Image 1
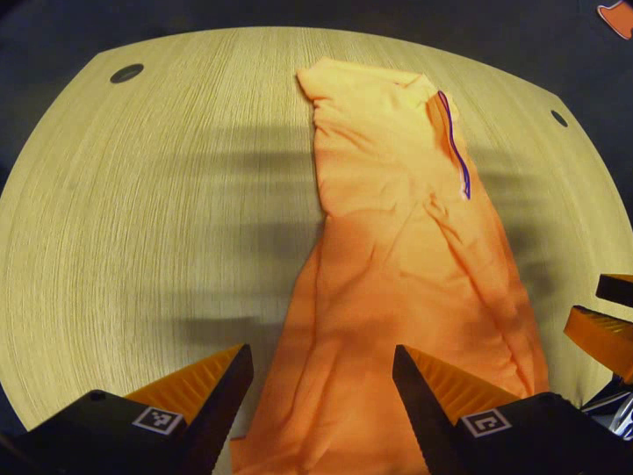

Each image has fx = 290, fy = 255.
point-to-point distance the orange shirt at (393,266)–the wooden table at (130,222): 234 mm
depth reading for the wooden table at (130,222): 216 mm
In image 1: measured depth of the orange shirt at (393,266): 212 mm
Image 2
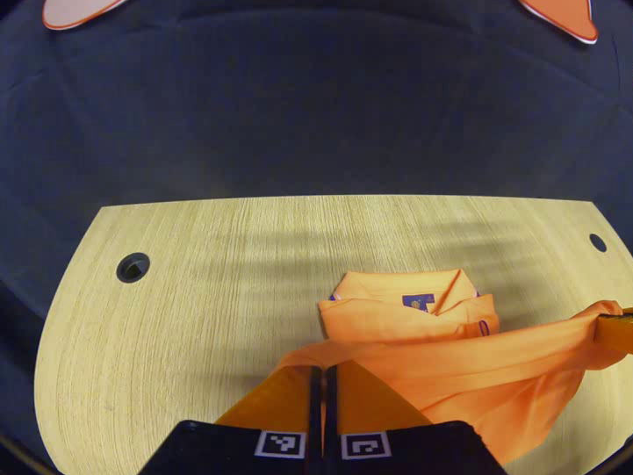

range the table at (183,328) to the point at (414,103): 418 mm
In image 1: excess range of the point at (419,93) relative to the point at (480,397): 222 mm
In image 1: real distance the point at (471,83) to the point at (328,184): 402 mm
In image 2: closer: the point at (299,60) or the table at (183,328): The point at (299,60)
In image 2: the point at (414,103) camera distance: 290 mm
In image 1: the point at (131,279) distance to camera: 197 mm
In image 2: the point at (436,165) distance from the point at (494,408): 371 mm
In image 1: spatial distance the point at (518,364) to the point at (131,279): 350 mm
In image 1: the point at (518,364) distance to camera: 180 mm
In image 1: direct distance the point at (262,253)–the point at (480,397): 186 mm
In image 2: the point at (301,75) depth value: 264 mm
